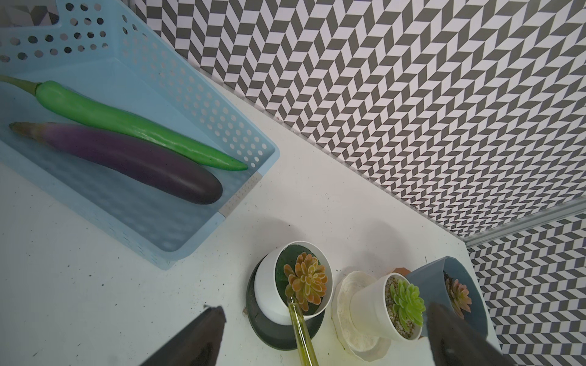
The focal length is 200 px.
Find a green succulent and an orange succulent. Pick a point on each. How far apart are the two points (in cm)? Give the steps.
Green succulent: at (407, 308), depth ≈ 31.7 cm
Orange succulent: at (308, 280), depth ≈ 26.5 cm
Offset in the image plane ≈ 16.5 cm
Depth offset = 31.7 - 26.5 = 5.2 cm
Total distance = √(offset in the image plane² + depth offset²) = √(16.5² + 5.2²) = 17.3 cm
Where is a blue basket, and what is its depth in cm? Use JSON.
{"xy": [98, 52], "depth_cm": 31.9}
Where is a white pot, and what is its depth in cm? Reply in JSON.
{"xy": [369, 314], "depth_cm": 32.8}
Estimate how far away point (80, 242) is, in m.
0.224
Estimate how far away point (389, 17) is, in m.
0.358
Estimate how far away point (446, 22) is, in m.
0.358
